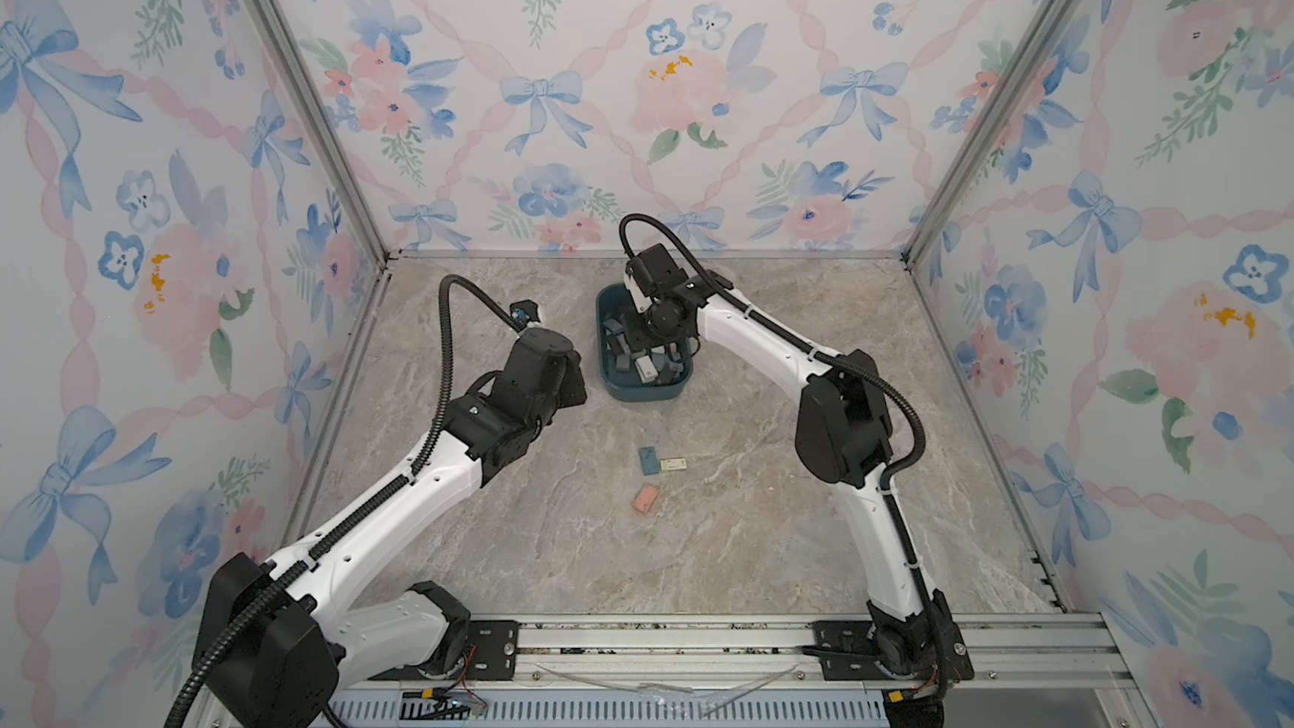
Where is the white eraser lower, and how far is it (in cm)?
(645, 370), 101.7 cm
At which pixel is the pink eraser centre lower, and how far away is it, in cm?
(645, 499), 88.1 cm
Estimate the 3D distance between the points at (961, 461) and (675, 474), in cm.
48.0
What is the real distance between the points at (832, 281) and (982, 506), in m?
0.49
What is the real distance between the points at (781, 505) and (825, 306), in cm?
44.1
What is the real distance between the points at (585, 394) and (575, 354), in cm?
11.9
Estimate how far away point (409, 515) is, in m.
0.47
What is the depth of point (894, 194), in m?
1.14
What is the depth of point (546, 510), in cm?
87.7
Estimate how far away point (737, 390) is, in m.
1.01
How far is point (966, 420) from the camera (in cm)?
98.5
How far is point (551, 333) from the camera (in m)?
0.64
